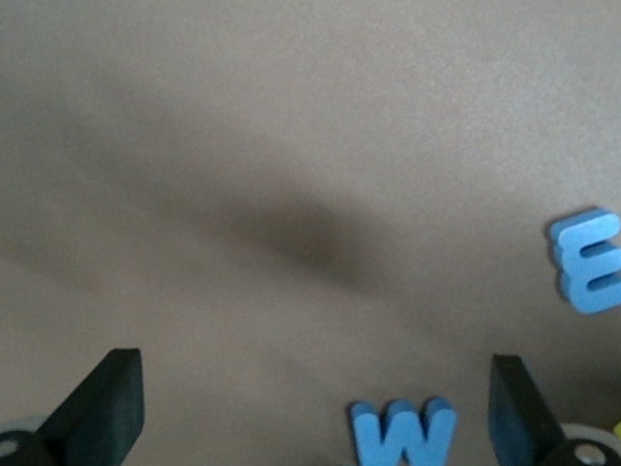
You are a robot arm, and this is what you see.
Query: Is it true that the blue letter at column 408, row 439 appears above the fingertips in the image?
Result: no
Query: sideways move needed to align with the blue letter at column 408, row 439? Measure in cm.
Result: right by 3.1 cm
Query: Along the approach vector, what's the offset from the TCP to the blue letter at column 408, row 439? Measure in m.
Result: about 0.055 m
